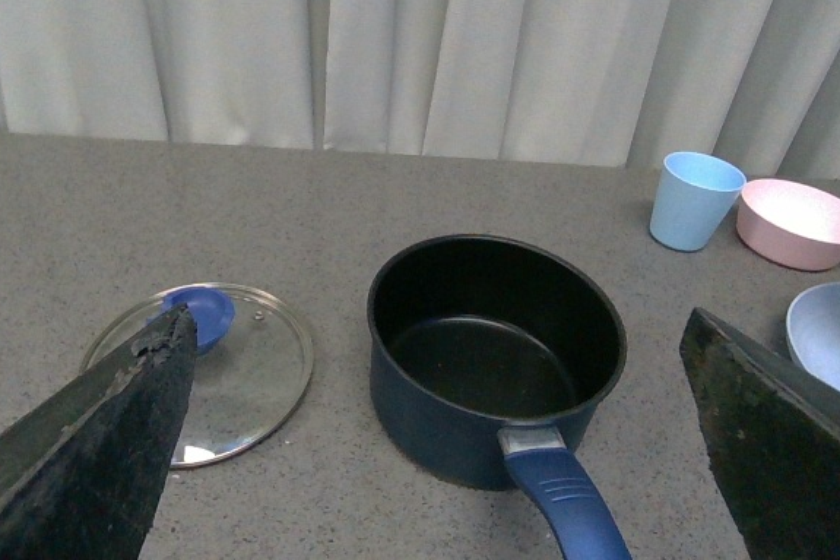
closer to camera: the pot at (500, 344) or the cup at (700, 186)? the pot
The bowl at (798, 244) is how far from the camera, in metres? 0.570 metres
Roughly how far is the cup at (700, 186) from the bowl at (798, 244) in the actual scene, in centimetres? 12.2 centimetres
